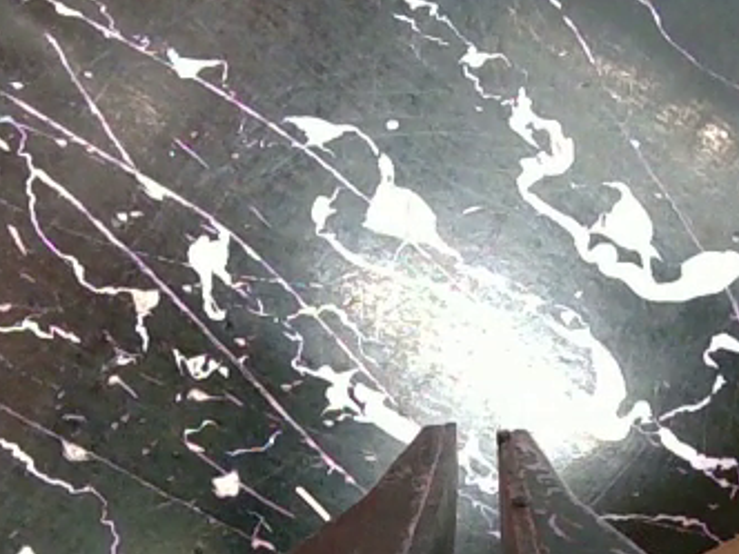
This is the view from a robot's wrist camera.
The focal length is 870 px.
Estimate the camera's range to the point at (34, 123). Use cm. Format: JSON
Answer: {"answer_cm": 21.7}
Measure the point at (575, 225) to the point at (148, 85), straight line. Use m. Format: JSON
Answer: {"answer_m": 0.113}
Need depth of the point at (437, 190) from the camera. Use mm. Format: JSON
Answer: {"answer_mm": 226}
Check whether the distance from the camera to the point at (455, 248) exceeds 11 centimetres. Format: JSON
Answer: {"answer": true}
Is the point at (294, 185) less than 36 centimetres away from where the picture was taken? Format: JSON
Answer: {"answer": true}
